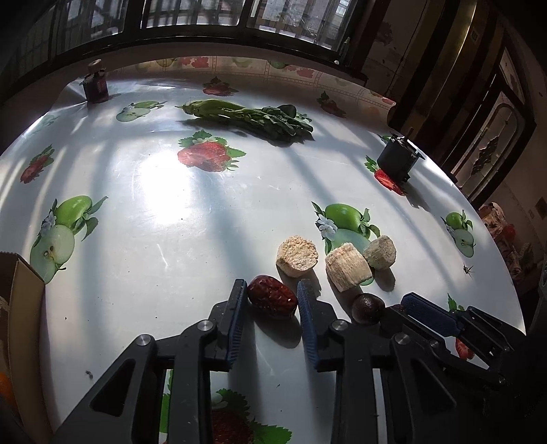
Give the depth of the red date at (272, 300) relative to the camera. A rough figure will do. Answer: From the lens, the red date at (272, 300) is about 113 mm away.
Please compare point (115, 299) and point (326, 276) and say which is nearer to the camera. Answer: In this photo, of point (115, 299) and point (326, 276), the one closer to the camera is point (115, 299).
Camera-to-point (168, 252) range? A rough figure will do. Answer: Point (168, 252) has a depth from the camera of 131 mm.
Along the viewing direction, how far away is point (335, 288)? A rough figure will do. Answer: Point (335, 288) has a depth from the camera of 148 mm.
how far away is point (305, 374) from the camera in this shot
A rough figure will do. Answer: Looking through the camera, point (305, 374) is about 105 mm away.
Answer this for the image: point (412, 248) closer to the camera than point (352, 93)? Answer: yes
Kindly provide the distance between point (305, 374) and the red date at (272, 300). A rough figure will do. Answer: The actual distance between point (305, 374) and the red date at (272, 300) is close to 53 mm.
